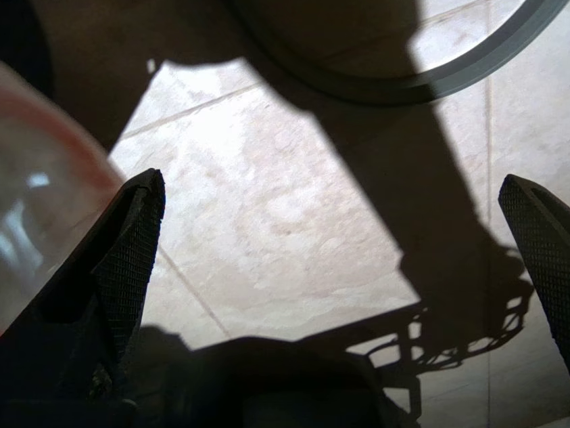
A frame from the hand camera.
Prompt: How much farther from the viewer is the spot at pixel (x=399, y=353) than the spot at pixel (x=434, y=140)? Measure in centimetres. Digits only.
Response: 22.5

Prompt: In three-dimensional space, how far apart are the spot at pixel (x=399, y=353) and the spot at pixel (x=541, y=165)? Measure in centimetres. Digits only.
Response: 31.4

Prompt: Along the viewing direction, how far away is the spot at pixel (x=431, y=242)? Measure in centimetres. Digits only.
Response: 45.4

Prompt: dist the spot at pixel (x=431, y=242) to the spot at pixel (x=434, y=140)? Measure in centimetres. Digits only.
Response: 12.9

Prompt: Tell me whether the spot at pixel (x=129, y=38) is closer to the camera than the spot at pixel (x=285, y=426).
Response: yes

